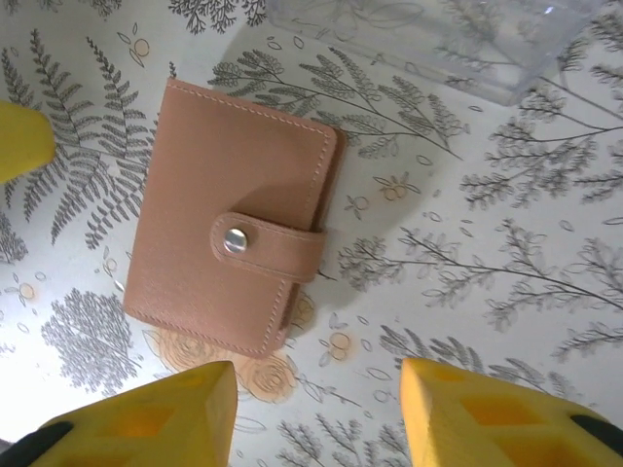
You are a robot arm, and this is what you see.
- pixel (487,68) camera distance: 14.3 centimetres.
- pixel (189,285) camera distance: 16.3 centimetres.
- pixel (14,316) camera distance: 21.1 centimetres.
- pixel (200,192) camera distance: 15.2 centimetres.
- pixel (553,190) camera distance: 14.7 centimetres.
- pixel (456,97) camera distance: 14.8 centimetres.
